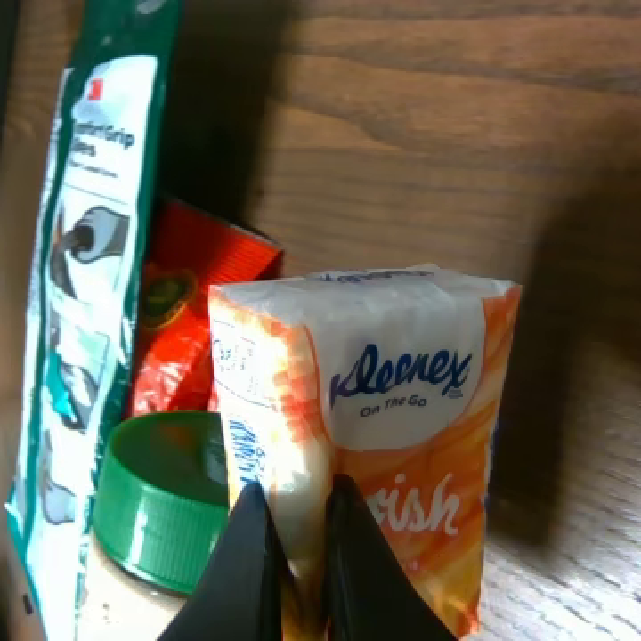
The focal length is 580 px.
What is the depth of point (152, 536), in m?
0.127
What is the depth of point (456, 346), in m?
0.091
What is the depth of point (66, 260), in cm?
21.5
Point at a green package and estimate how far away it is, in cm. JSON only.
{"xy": [97, 205], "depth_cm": 20.4}
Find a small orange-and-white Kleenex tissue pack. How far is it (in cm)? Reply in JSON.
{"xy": [360, 355], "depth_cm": 8.2}
